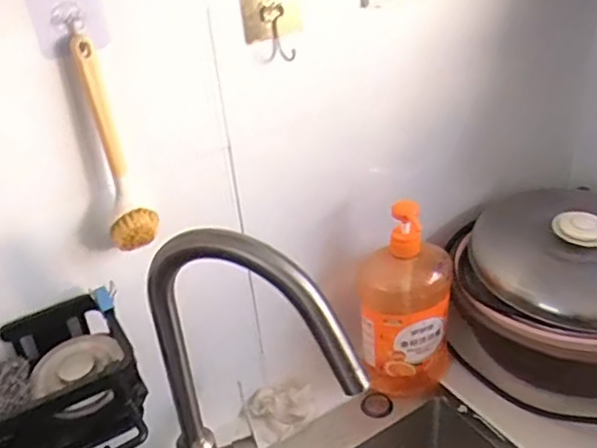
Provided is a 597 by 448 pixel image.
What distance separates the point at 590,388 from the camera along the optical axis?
0.744 metres

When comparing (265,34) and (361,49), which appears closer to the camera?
(265,34)

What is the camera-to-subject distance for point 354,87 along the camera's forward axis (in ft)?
3.172

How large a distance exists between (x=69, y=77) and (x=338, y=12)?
47.3 centimetres

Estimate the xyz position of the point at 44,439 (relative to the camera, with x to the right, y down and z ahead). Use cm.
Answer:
(-21.6, 18.3, 50.3)

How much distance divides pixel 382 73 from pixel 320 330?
56.3cm

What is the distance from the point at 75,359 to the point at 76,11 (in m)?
0.306

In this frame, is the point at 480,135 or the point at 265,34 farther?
the point at 480,135

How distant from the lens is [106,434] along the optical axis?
1.660 feet

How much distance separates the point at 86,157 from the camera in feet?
1.750

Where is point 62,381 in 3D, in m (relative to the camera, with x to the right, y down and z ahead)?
(-0.211, 0.140, 0.530)

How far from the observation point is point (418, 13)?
730 mm

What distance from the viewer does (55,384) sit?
527 millimetres

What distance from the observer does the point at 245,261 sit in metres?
0.437

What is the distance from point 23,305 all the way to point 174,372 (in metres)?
0.157

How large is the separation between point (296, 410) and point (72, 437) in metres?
0.352

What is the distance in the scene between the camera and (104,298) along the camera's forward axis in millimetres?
564

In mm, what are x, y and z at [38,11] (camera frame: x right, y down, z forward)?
(-207, -169, 471)

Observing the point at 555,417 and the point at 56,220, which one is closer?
the point at 56,220

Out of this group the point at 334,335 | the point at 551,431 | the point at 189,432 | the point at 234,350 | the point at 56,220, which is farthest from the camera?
the point at 234,350

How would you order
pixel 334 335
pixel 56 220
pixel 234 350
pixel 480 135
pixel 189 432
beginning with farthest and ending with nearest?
pixel 480 135
pixel 234 350
pixel 189 432
pixel 56 220
pixel 334 335

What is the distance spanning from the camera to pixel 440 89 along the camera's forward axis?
0.872m

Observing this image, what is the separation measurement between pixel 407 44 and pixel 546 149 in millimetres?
281
